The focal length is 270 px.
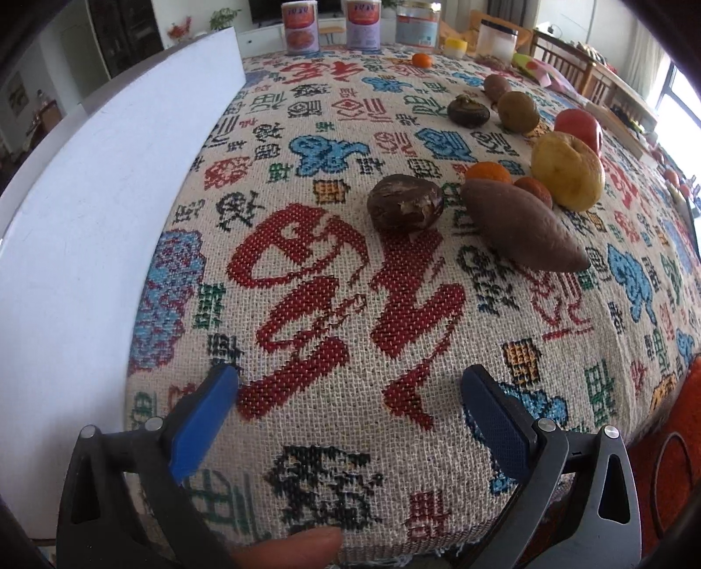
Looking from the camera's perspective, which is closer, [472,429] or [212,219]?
[472,429]

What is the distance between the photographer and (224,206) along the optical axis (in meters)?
0.159

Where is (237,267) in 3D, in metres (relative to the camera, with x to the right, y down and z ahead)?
(-0.059, -0.012, 0.137)

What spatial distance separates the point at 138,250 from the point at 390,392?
0.523 ft

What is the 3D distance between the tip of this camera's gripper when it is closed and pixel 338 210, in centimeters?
8.4

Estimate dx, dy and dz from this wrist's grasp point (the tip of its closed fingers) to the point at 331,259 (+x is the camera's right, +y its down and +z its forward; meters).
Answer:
(-0.008, -0.050, 0.007)

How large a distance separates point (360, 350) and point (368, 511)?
0.072 meters

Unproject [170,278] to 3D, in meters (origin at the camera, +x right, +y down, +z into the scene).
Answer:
(-0.104, -0.007, 0.135)

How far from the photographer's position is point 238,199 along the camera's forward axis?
0.530 feet

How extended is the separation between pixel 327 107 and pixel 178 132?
0.143 m

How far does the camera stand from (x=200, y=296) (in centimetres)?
12.9

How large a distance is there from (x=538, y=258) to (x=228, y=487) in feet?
0.613

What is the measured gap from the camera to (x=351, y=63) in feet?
1.013

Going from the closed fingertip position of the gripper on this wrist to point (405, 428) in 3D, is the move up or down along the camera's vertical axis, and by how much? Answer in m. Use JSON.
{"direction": "down", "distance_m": 0.022}

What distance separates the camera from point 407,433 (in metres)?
0.099

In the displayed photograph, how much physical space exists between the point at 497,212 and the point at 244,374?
0.478ft

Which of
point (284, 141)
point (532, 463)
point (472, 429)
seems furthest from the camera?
point (284, 141)

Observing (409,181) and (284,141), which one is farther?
(284,141)

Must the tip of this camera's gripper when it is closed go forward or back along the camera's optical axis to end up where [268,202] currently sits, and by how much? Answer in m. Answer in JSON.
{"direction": "forward", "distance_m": 0.028}

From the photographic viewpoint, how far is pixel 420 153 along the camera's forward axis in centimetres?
18.2

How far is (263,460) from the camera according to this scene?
0.306 ft

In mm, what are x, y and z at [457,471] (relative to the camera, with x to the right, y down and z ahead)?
(47, 77, 88)

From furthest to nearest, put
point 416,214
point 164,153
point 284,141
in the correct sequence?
point 284,141 > point 164,153 > point 416,214

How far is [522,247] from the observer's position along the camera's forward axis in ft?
0.386

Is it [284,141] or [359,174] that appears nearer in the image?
[359,174]

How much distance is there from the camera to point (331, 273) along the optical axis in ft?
0.438
